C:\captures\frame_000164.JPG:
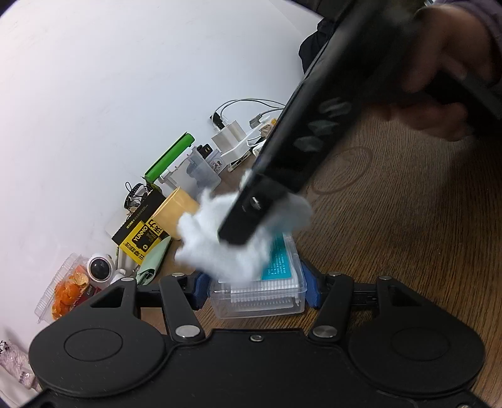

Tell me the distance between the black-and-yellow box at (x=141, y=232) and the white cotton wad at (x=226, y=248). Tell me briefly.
About 53.3 cm.

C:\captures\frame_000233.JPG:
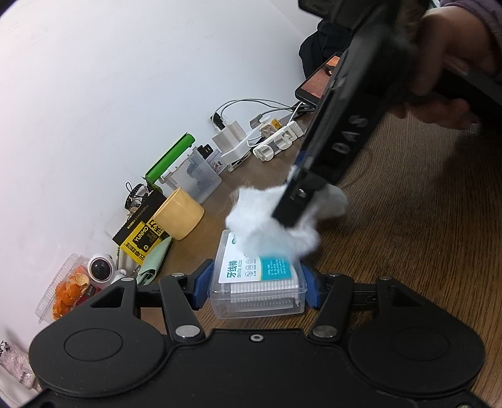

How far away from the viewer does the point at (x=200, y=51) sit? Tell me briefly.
Roughly 74.5 cm from the viewpoint.

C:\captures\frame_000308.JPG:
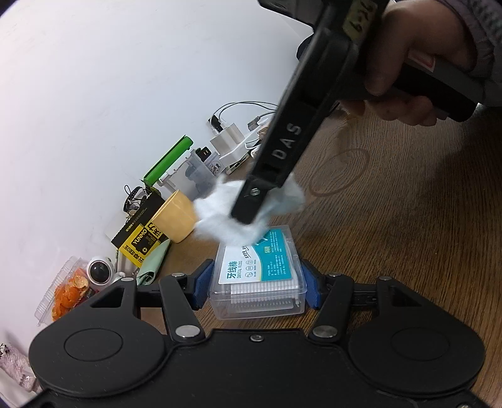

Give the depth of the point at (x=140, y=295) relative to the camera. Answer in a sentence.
It's 9.1 cm away.

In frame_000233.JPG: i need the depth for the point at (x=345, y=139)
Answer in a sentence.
It's roughly 9.8 cm from the lens.

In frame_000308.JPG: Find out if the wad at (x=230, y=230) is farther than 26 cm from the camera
nope

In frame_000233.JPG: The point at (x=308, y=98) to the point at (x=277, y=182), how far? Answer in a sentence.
I get 14.7 cm.

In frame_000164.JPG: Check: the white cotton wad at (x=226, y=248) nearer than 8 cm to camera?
nope

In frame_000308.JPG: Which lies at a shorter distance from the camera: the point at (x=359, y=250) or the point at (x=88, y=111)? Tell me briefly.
The point at (x=359, y=250), it seems.

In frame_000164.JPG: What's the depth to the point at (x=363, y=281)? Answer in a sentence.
It's roughly 12.7 cm from the lens.

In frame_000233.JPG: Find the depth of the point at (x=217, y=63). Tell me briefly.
About 78.4 cm from the camera.

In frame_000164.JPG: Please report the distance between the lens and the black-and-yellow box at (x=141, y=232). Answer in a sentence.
I'd estimate 57.9 cm.

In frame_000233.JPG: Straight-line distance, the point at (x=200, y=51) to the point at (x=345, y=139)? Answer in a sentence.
They're about 90.1 cm apart.

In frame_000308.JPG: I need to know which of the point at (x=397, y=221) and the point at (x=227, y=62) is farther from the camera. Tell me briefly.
the point at (x=227, y=62)

